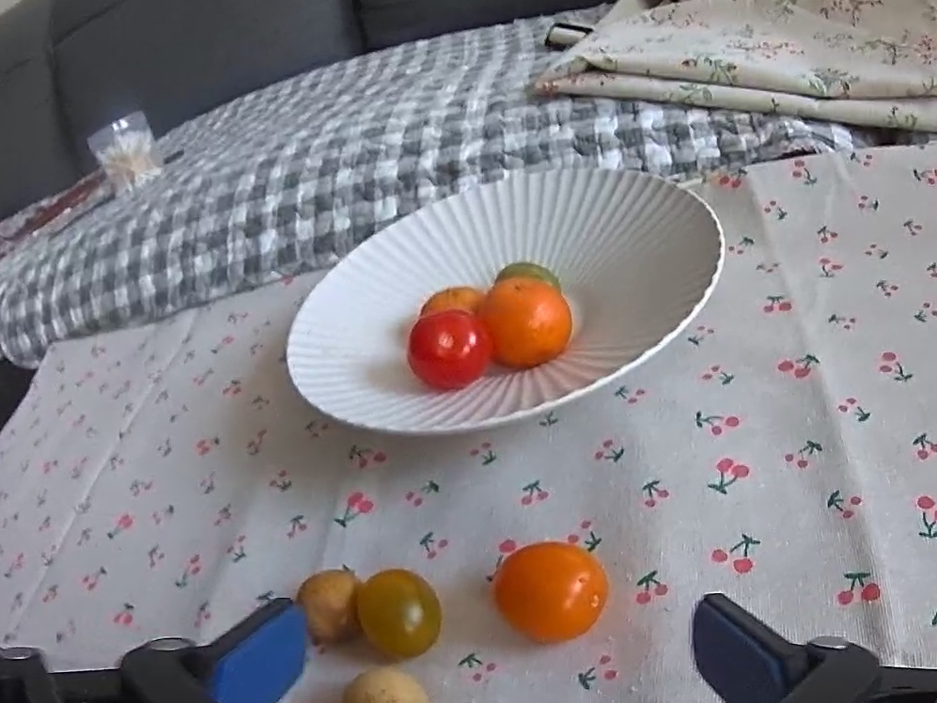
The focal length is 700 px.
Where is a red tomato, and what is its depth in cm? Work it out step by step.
Pixel: (445, 345)
Opposite edges: (408, 349), (491, 349)
Span in the image = 491 − 408 = 83 px
True span ≈ 3.5 cm
Distance = focal length × true span ÷ span in the image = 700 × 3.5 ÷ 83 = 29.5 cm
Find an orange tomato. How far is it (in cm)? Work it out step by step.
Pixel: (550, 591)
Opposite edges: (514, 552), (590, 628)
Span in the image = √((590 − 514)² + (628 − 552)²) = 107 px
True span ≈ 3.4 cm
Distance = focal length × true span ÷ span in the image = 700 × 3.4 ÷ 107 = 22.2 cm
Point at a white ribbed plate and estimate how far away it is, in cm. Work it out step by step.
Pixel: (633, 247)
Opposite edges: (291, 376), (720, 226)
Span in the image = √((720 − 291)² + (376 − 226)²) = 454 px
True span ≈ 20.8 cm
Distance = focal length × true span ÷ span in the image = 700 × 20.8 ÷ 454 = 32.1 cm
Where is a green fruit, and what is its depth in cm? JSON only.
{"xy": [513, 269], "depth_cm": 34.2}
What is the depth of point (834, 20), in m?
0.437
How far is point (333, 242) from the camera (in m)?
0.460
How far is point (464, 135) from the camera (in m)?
0.455
